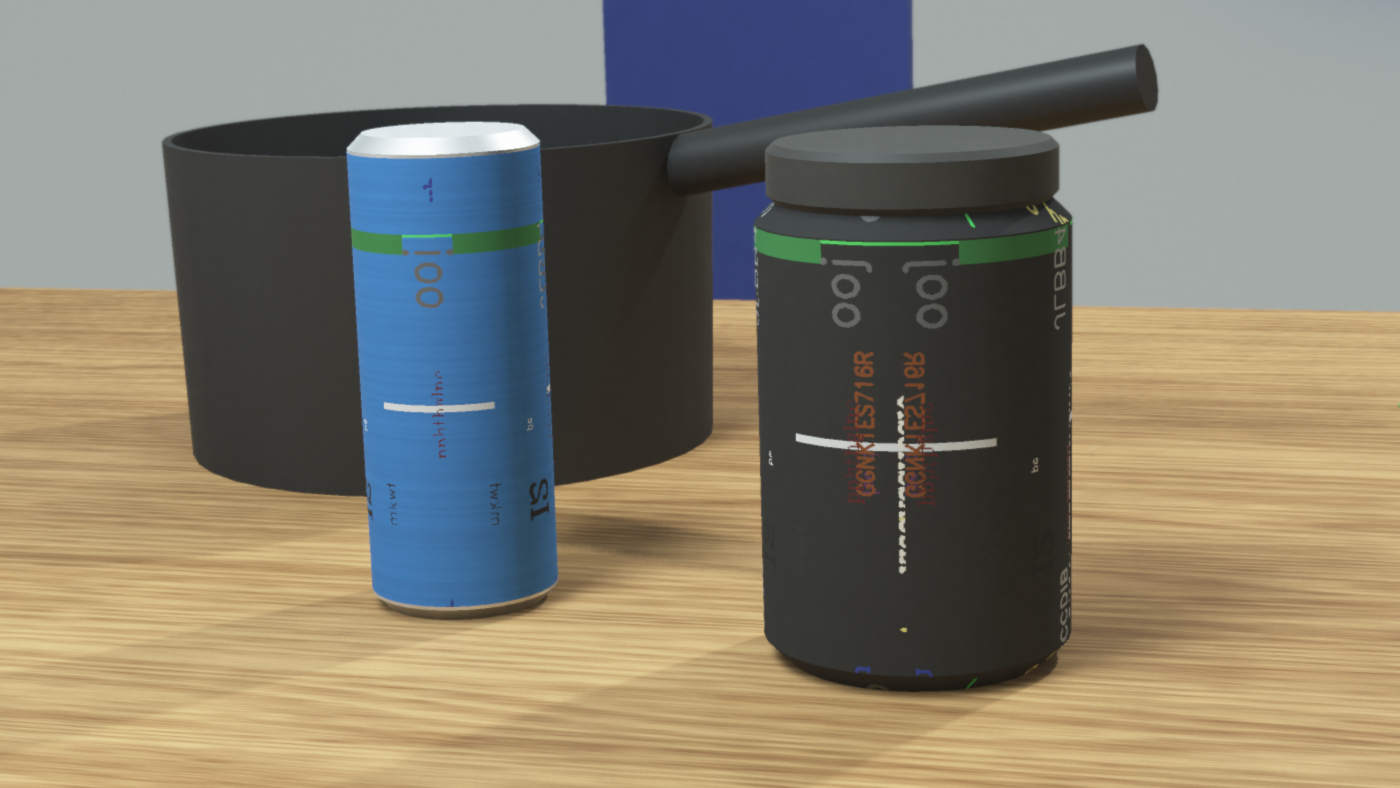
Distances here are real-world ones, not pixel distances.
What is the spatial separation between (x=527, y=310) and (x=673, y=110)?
0.927 feet

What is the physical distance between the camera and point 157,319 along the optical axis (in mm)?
1178

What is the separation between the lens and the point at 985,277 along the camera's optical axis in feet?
1.87

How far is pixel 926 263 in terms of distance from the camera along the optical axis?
1.861ft

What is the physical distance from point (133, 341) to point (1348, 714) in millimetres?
698

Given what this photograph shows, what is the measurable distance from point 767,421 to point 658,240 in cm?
23.4

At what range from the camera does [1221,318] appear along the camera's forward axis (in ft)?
3.59

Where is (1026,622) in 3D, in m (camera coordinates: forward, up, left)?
(0.594, -0.057, -0.081)

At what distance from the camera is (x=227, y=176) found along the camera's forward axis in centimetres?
80.6

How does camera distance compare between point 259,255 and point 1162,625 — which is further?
point 259,255

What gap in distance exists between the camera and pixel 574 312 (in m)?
0.81

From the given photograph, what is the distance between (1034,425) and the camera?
1.921ft

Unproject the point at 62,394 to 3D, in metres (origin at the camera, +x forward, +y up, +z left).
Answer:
(0.999, 0.000, 0.266)

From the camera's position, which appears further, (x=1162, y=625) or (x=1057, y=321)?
(x=1162, y=625)

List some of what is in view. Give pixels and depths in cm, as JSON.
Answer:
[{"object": "jar", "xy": [915, 404], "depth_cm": 57.4}, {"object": "pot", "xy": [598, 252], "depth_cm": 80.9}]

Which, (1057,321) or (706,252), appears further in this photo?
(706,252)

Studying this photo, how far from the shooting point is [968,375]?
57.4cm

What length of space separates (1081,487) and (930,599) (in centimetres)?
22.2
